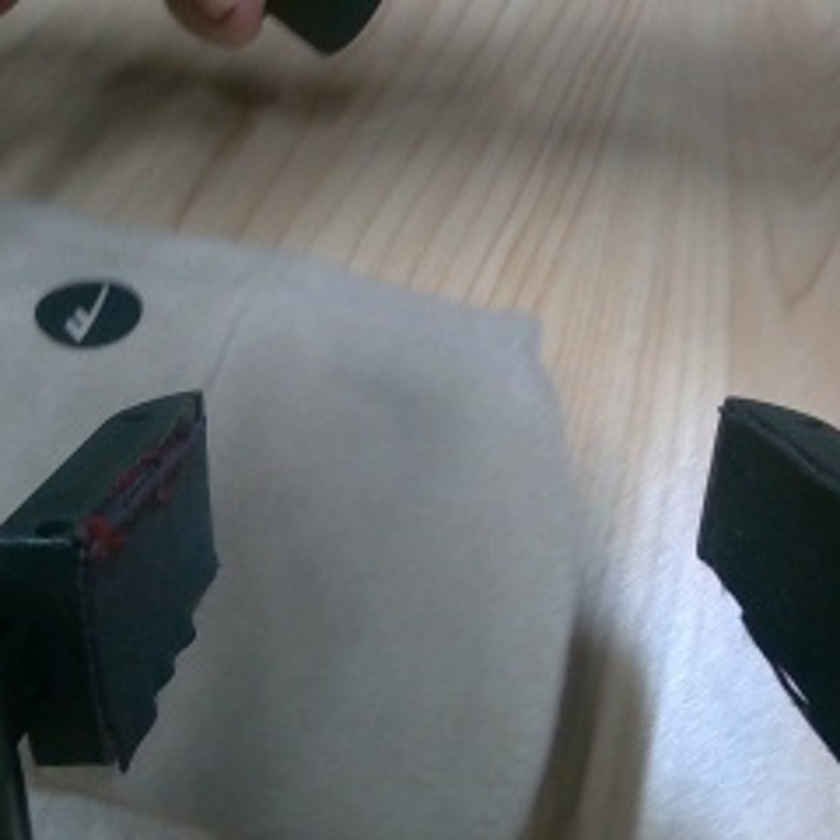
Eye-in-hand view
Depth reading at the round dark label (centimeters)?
Estimated at 13.2 centimetres.
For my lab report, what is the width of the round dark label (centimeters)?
Looks like 1.7 centimetres.
